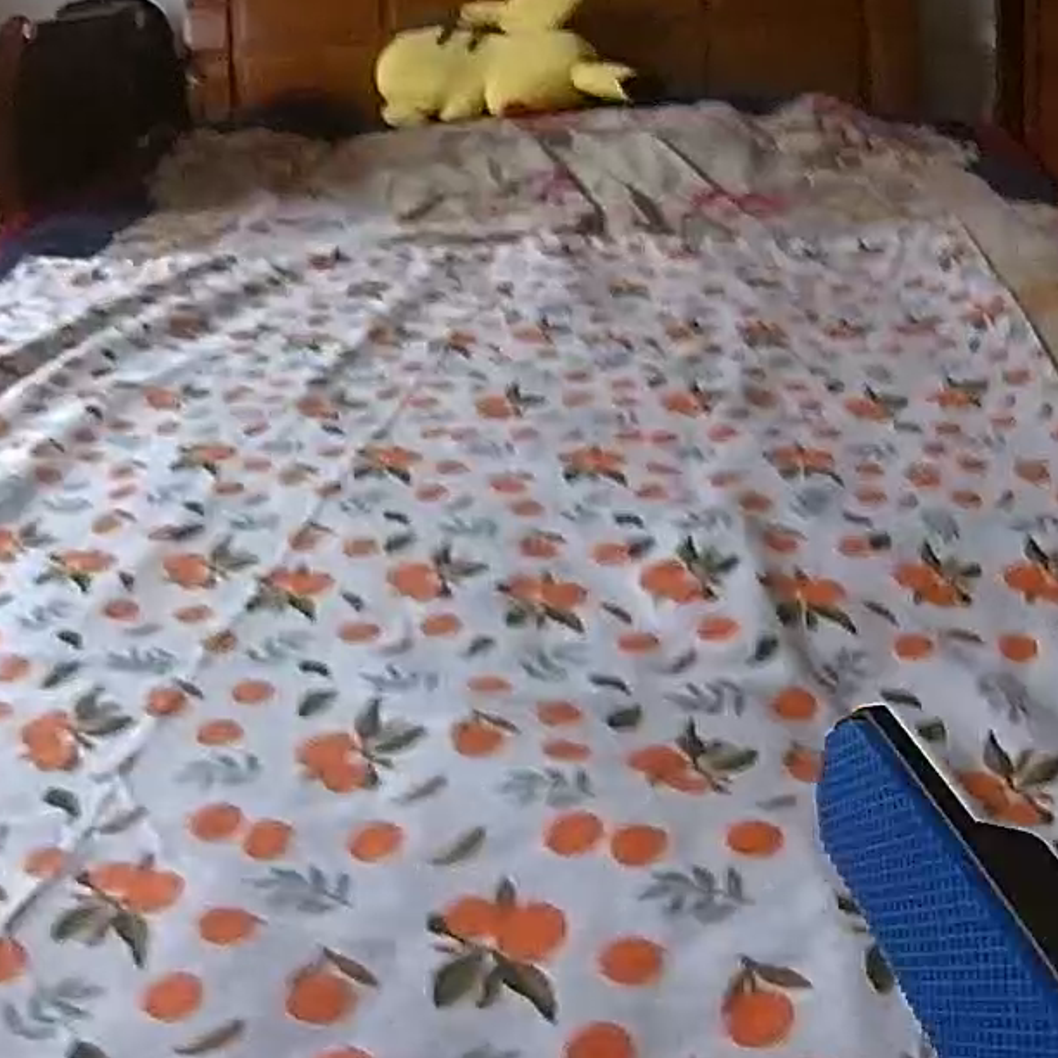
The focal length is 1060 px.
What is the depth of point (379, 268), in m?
1.193
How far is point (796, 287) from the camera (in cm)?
99.3
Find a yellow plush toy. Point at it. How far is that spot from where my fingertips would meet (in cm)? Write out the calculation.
Where the fingertips would meet: pixel (407, 716), depth ≈ 12.9 cm
Yellow plush toy: pixel (516, 57), depth ≈ 181.8 cm
Ahead = object depth - fingertip depth = 181.8 - 12.9 = 168.9 cm
Right of the fingertips ≈ 20.9 cm
Down from the fingertips ≈ -69.1 cm
Straight-line distance = √(ahead² + right² + down²) = √(168.9² + 20.9² + (-69.1)²) = 183.7 cm
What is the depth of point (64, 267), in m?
1.378
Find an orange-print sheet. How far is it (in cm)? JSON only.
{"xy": [391, 1039], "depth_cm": 28.8}
